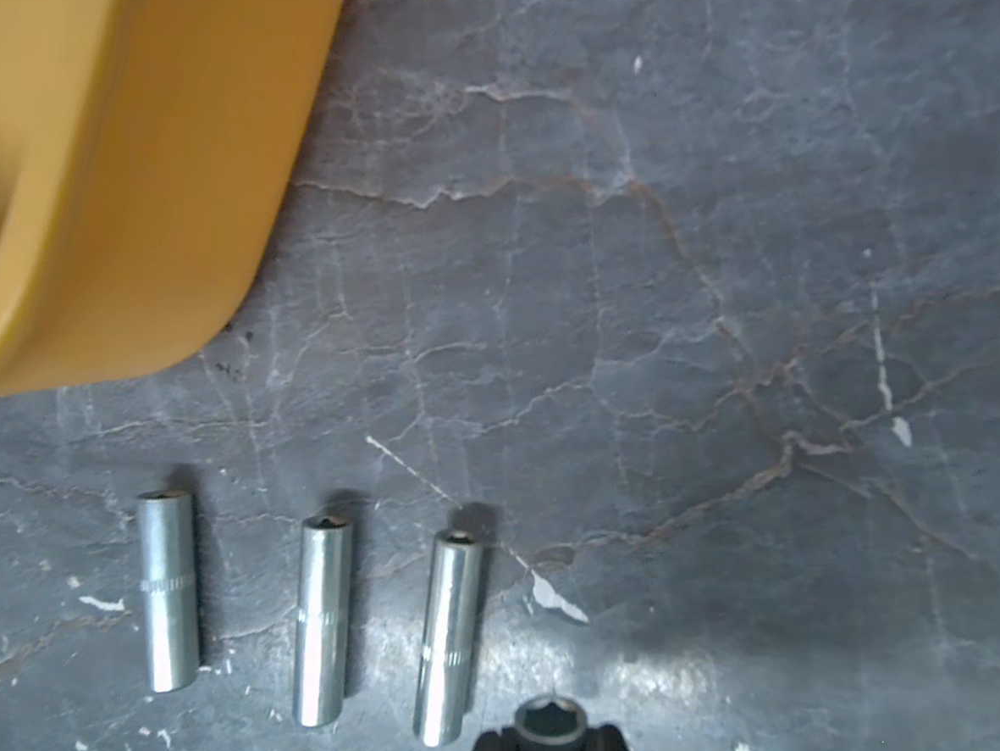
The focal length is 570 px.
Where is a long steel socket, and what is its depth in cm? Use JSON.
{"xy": [164, 508], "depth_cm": 14.0}
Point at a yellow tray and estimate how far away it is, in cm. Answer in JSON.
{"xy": [91, 136], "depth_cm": 7.4}
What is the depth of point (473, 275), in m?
0.132
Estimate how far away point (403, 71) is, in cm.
13.0
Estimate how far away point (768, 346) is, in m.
0.125
